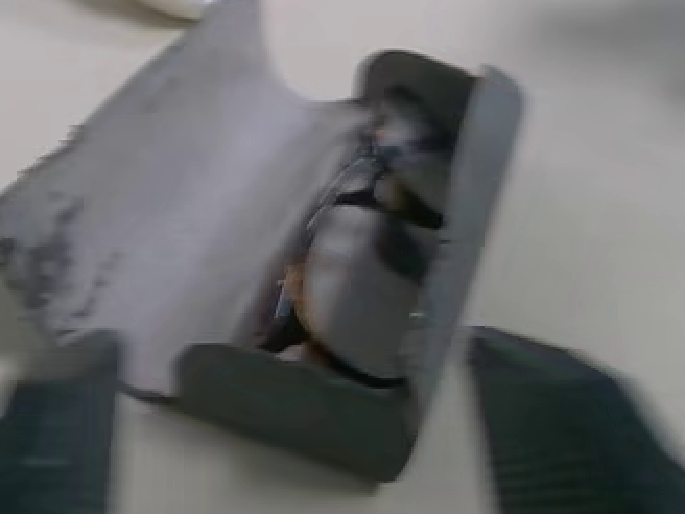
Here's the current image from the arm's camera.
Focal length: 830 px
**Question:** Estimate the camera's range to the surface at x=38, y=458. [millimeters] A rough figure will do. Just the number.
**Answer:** 68

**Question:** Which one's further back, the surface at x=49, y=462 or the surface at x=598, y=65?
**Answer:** surface at x=598, y=65

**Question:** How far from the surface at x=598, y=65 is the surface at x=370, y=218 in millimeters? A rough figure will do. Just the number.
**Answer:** 147

